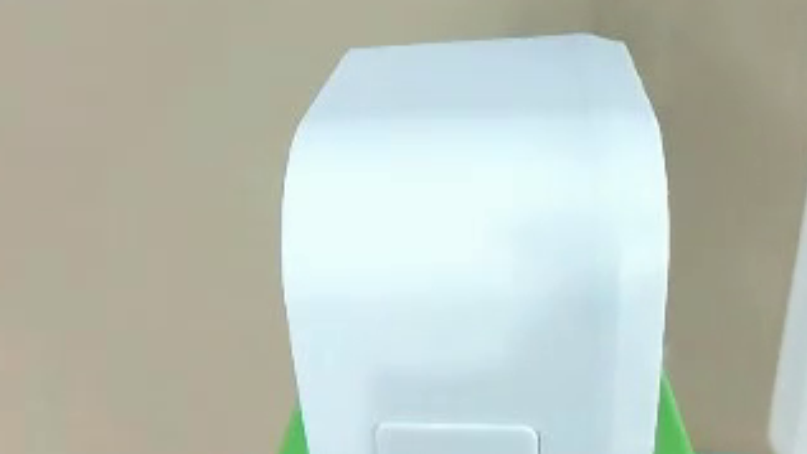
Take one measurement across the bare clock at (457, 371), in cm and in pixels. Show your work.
True size ≈ 4.3 cm
Edges: (295, 371), (661, 371)
Apparent size = 661 − 295 = 366 px
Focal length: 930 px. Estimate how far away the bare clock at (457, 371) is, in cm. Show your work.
Distance from the camera = focal length × true size / apparent size = 930 × 4.3 / 366 = 10.9 cm
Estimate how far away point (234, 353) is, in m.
0.461
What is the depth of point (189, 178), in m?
0.456
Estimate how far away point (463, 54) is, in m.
0.129
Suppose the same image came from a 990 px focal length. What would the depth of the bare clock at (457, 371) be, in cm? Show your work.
Distance from the camera = focal length × true size / apparent size = 990 × 4.3 / 366 = 11.6 cm
